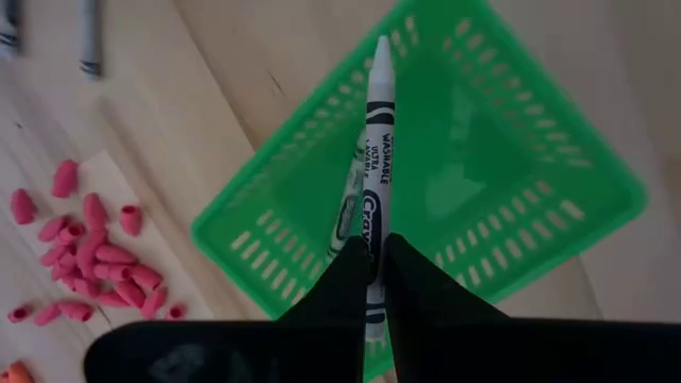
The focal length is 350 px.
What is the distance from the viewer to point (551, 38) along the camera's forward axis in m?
0.16

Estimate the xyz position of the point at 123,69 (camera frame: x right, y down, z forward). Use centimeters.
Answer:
(-13.2, -7.5, 20.5)

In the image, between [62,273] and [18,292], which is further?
[18,292]

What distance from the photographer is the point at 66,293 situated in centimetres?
26.4

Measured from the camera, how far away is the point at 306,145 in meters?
0.19

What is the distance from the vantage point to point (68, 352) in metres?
0.28

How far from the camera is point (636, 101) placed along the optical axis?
0.16 metres

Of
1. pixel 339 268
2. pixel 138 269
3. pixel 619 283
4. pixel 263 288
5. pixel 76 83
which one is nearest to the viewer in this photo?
pixel 339 268

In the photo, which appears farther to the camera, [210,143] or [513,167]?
[210,143]

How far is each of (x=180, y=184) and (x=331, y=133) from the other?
0.11m

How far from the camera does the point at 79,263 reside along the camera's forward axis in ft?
0.78

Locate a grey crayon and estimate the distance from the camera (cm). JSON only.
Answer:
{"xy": [376, 160], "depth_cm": 10.2}

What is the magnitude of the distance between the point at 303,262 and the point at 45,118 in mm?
197

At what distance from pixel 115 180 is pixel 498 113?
238 millimetres

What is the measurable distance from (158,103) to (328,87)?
0.13 meters

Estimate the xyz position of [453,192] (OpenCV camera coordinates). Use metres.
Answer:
(0.061, -0.001, 0.189)

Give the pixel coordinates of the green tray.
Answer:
(511, 96)

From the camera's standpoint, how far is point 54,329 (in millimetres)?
278

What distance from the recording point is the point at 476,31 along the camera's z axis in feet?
0.43
